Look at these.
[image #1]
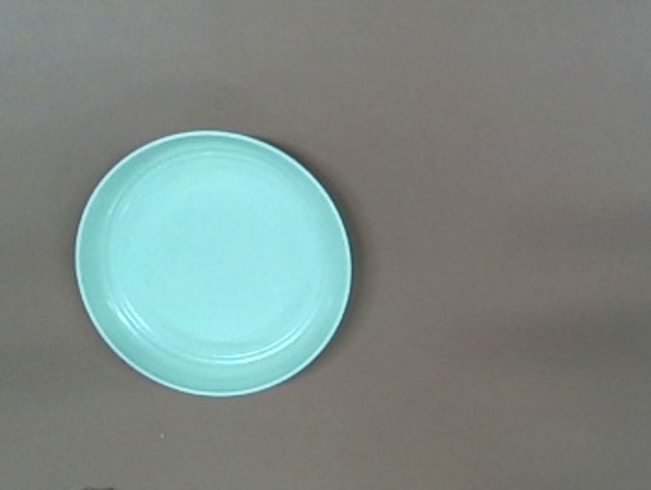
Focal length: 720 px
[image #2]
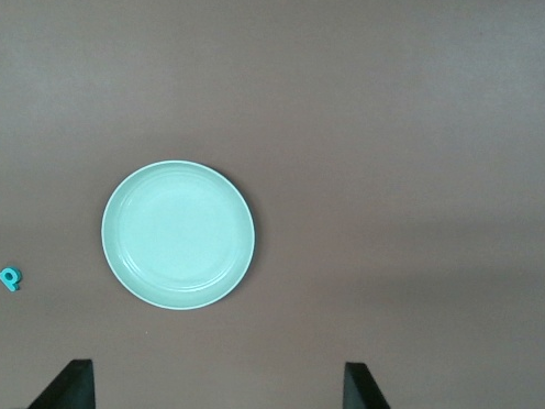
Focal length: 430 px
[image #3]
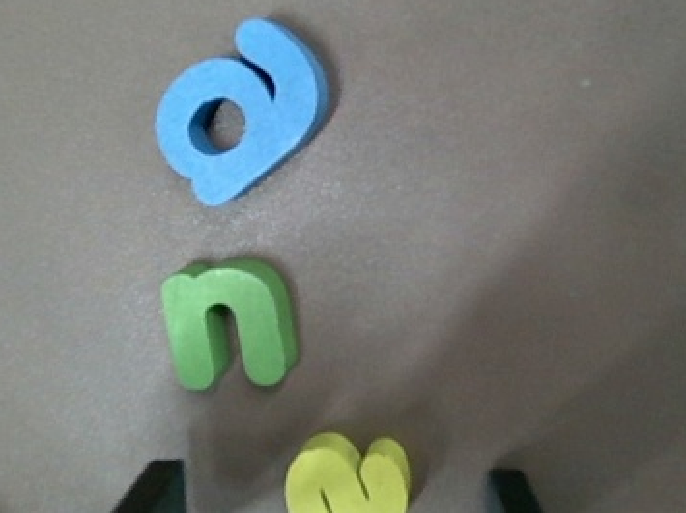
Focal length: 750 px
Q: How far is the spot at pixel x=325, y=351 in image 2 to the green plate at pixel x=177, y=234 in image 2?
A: about 26.4 cm
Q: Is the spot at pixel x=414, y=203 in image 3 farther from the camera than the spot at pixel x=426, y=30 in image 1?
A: nope
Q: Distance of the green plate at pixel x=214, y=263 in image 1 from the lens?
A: about 54.6 cm
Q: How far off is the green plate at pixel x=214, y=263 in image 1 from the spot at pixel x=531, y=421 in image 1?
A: about 27.8 cm
